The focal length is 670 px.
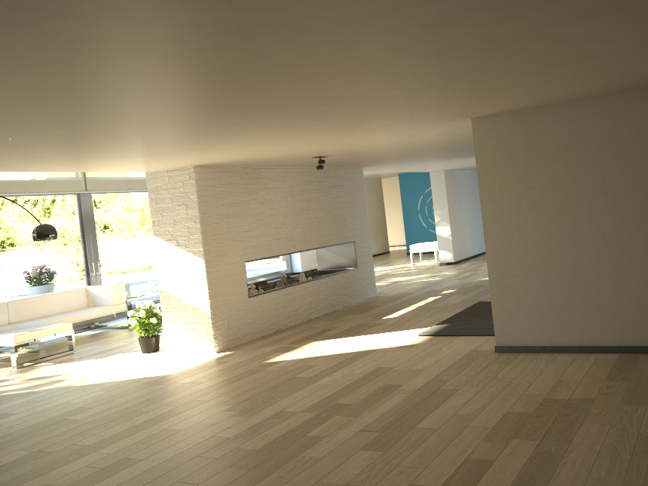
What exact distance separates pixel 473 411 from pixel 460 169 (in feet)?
34.2

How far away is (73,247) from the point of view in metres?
10.5

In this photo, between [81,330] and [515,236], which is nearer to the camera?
[515,236]

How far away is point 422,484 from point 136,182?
9.45 meters

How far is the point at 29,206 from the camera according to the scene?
9857 mm

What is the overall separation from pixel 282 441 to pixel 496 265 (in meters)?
2.45

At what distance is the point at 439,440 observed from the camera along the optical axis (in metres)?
3.66

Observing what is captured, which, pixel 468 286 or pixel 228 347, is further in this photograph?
pixel 468 286

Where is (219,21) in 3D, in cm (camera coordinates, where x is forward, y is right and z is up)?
(217, -34, 72)

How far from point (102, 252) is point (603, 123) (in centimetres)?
832

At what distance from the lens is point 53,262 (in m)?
10.1

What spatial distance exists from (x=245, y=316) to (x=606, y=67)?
15.7 ft

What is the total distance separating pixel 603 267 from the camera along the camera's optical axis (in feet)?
16.5

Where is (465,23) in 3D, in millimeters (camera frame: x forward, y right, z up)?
(2511, 539, 837)

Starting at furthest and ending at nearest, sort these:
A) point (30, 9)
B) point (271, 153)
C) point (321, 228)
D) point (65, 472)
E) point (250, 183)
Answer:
point (321, 228)
point (250, 183)
point (271, 153)
point (65, 472)
point (30, 9)

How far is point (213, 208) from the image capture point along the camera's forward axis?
279 inches

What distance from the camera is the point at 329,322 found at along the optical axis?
8.15 meters

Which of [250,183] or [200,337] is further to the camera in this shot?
[250,183]

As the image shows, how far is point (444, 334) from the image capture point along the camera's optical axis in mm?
6504

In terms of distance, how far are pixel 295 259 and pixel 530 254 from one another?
417 inches

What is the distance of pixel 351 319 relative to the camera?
8183 millimetres

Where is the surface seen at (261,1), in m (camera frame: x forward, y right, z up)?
(2.01, -0.19, 0.73)

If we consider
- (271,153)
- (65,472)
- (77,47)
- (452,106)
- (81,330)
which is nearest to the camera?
(77,47)
